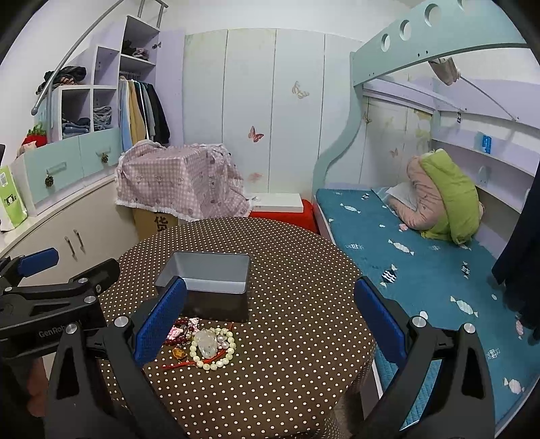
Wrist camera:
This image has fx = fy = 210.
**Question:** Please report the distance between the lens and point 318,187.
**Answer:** 1.74 m

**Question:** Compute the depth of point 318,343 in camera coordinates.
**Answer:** 0.26 m

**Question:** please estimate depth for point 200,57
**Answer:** 1.27 m

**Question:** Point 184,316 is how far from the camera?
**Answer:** 0.29 m

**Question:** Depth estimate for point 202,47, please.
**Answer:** 1.22 m

